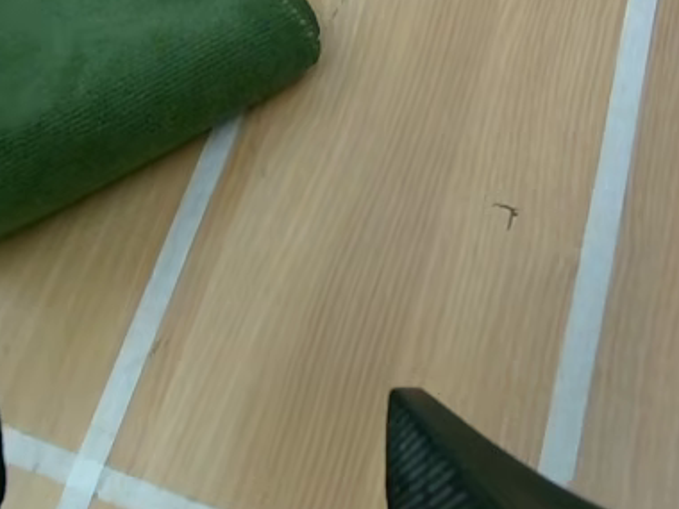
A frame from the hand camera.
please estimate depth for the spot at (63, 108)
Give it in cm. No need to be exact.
Estimated at 26 cm.
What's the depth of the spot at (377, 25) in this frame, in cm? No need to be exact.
It's about 32 cm away.
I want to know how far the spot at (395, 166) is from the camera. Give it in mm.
Close to 298 mm.
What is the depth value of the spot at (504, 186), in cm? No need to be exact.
Close to 29 cm.
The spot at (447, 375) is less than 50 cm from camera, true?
yep
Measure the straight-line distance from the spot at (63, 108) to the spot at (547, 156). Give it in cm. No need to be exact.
Just about 20 cm.
